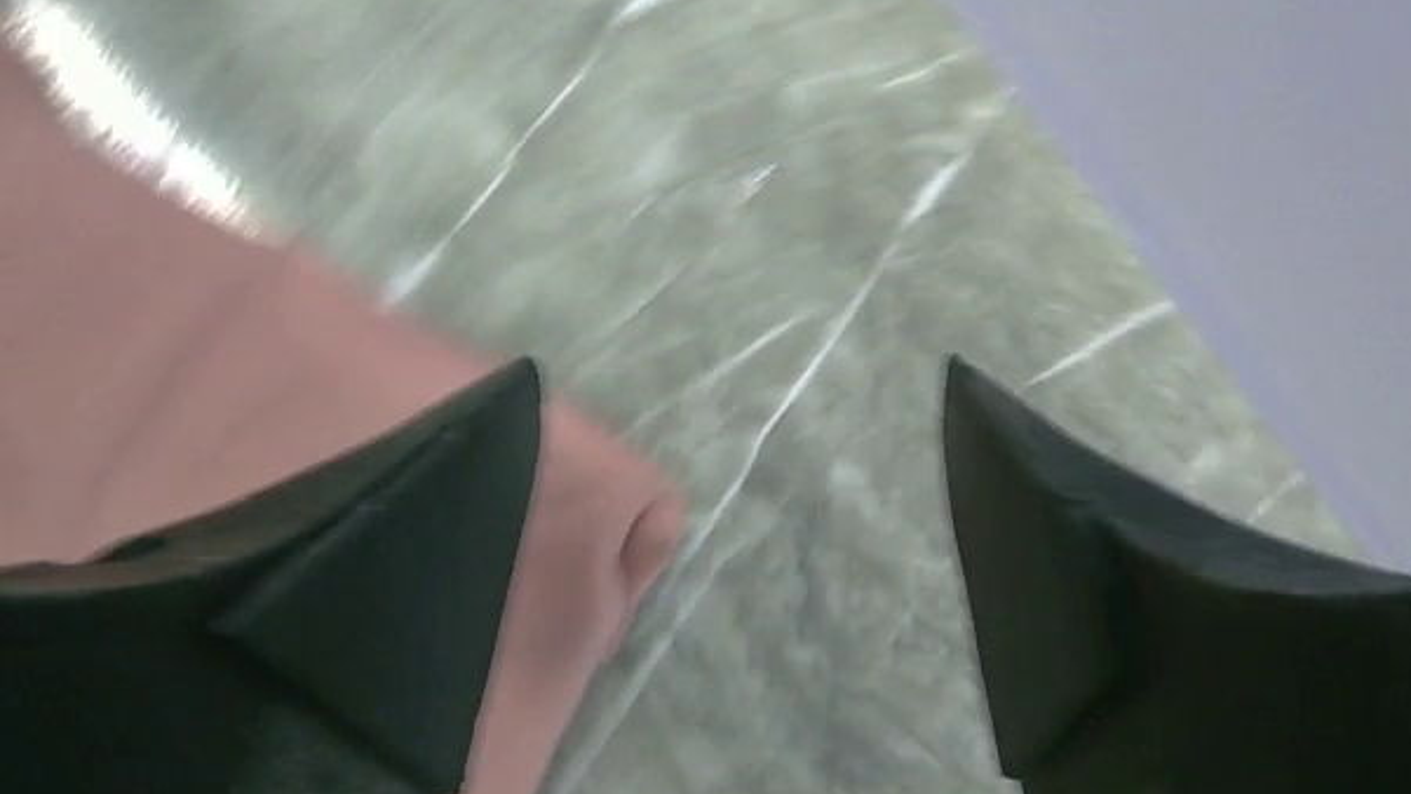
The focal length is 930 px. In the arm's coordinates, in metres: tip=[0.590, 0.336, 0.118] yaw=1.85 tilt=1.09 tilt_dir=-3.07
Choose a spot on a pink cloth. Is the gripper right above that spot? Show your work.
Pink cloth: pixel (191, 362)
Where the gripper would land: (610, 403)
Gap right in the picture ≈ -0.094 m
Gap up in the picture ≈ 0.007 m
Picture right, in the arm's axes = (cos(yaw), sin(yaw)) = (cos(1.85), sin(1.85)) = (-0.276, 0.961)
Picture up, in the arm's axes = (-sin(yaw), cos(yaw)) = (-0.961, -0.276)
Move = gap right · picture right + gap up · picture up = -0.094 · (-0.276, 0.961) + 0.007 · (-0.961, -0.276) = (0.019, -0.092) m
New position = tip + move = (0.590, 0.336) + (0.019, -0.092) = (0.609, 0.244) m
Length of the move = √(0.019² + (-0.092)²) = 0.094 m
Lined up (within 0.02 m)? 0.094 ≥ 0.02, so no
